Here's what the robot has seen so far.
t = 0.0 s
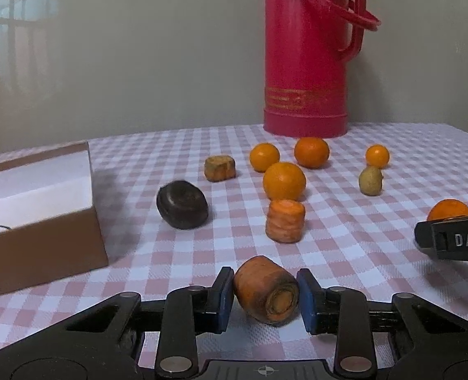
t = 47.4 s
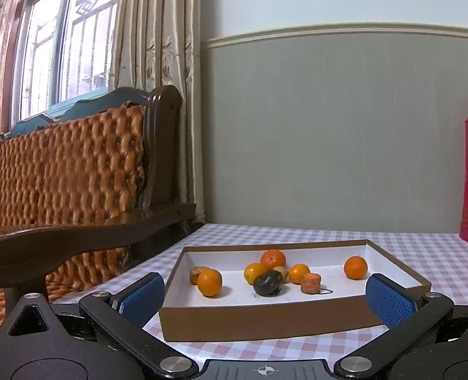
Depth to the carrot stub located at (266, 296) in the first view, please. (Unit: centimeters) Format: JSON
{"answer_cm": 12.7}
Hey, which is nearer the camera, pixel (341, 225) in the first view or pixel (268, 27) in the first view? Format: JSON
{"answer": "pixel (341, 225) in the first view"}
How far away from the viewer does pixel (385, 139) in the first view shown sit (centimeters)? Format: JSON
{"answer_cm": 48.0}
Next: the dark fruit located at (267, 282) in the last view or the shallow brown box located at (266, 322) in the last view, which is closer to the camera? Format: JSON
{"answer": "shallow brown box"}
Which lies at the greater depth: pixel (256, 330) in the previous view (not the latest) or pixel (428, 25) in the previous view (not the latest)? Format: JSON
{"answer": "pixel (428, 25) in the previous view (not the latest)"}
